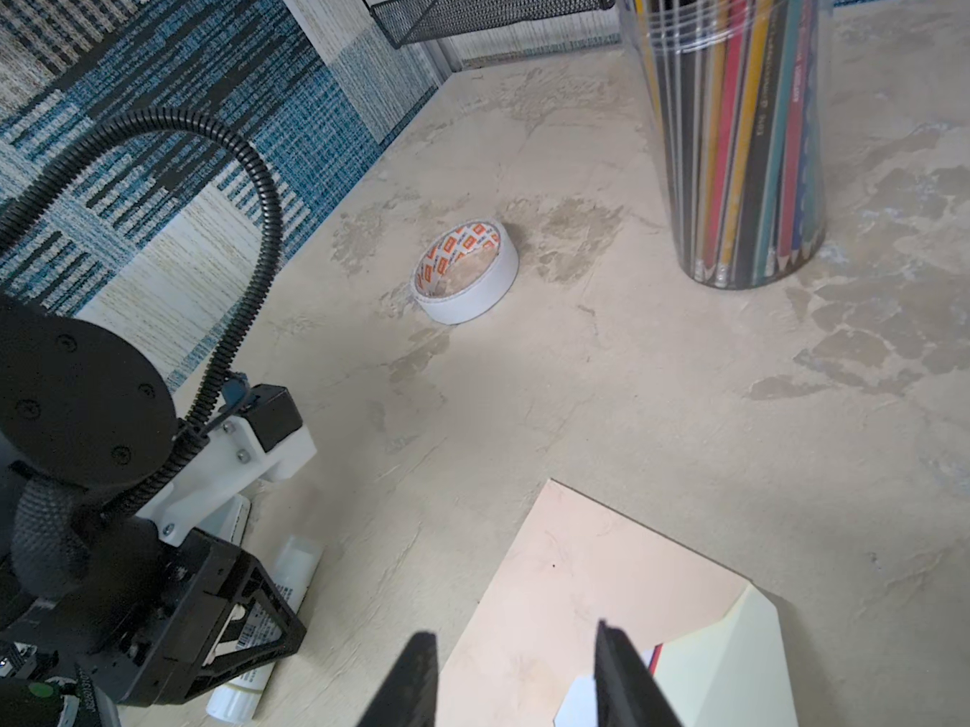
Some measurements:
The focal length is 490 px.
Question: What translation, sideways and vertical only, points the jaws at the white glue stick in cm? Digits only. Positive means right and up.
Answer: (-15.6, -18.1)

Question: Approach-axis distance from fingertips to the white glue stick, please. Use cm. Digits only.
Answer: 10.8

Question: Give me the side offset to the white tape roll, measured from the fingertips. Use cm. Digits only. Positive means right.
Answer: -2.8

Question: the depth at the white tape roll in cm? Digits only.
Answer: 42.0

